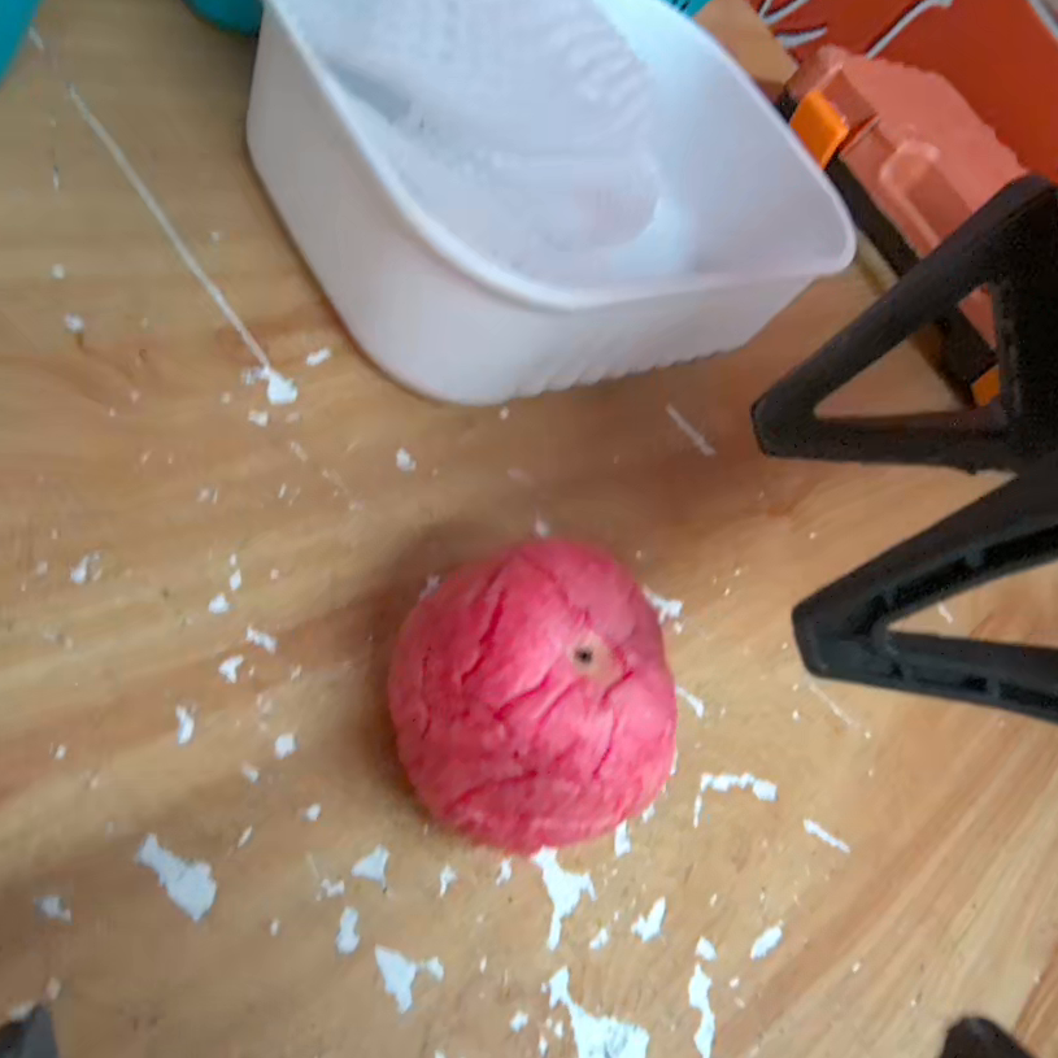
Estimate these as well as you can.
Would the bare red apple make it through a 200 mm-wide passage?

yes

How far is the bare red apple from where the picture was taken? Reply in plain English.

187 mm or so.

